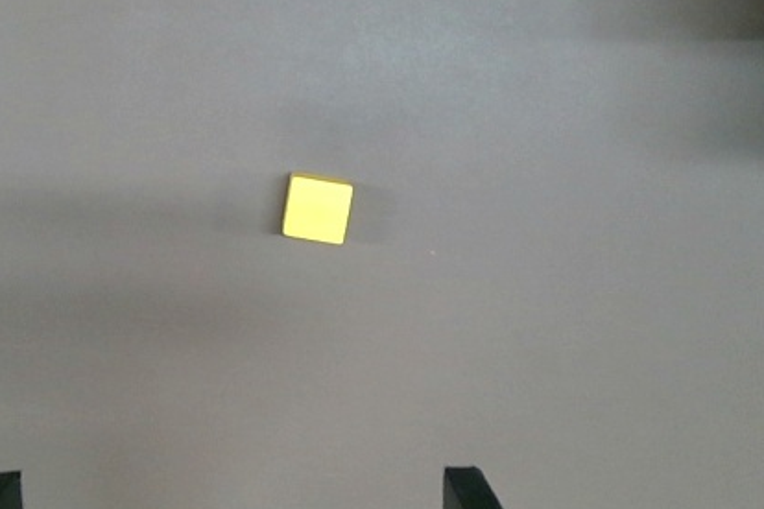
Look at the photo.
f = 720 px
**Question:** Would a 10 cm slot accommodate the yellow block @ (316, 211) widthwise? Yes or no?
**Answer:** Yes

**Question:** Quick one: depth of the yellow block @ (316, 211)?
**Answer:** 58.0 cm

